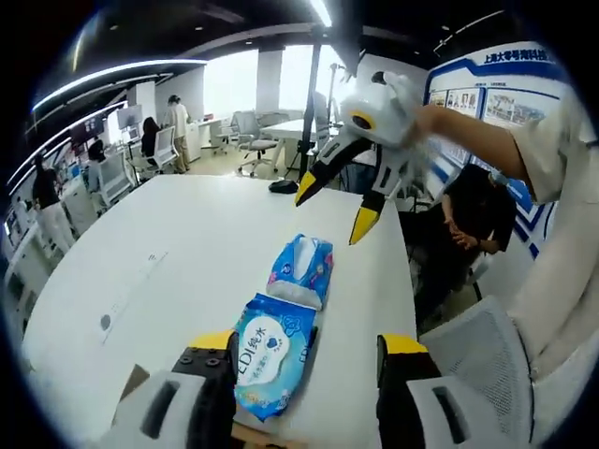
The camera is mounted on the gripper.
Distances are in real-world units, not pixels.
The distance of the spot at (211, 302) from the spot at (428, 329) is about 1.31 m.
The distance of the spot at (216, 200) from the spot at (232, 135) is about 3.57 m.
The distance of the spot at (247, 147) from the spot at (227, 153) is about 1.37 m.
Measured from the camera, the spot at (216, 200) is 0.58 m away.
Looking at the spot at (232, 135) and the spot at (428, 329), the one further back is the spot at (232, 135).
